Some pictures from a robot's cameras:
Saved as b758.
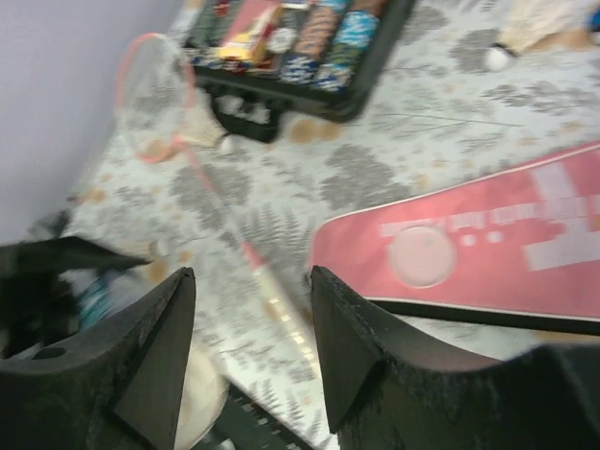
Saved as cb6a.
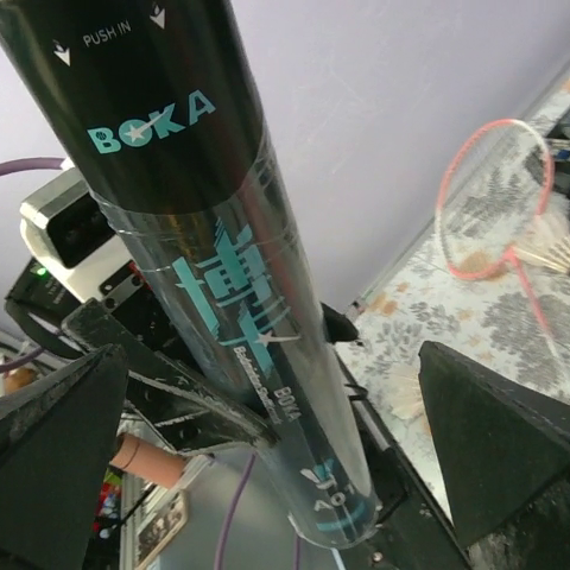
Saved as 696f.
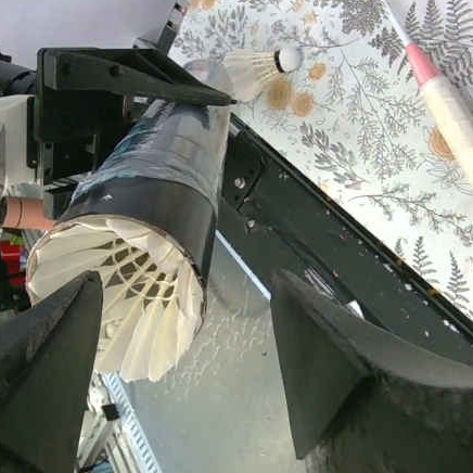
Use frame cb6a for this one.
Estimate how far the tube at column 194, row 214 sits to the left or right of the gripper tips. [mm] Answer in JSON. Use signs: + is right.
{"right_mm": -25}
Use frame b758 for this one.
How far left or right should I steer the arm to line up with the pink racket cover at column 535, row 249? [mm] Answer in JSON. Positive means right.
{"right_mm": 267}
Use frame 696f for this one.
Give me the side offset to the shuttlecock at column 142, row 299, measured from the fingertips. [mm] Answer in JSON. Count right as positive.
{"right_mm": -16}
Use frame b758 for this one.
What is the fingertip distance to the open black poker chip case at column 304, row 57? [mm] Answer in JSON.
{"value_mm": 447}
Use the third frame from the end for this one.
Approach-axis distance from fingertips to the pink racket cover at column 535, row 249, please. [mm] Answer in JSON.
{"value_mm": 149}
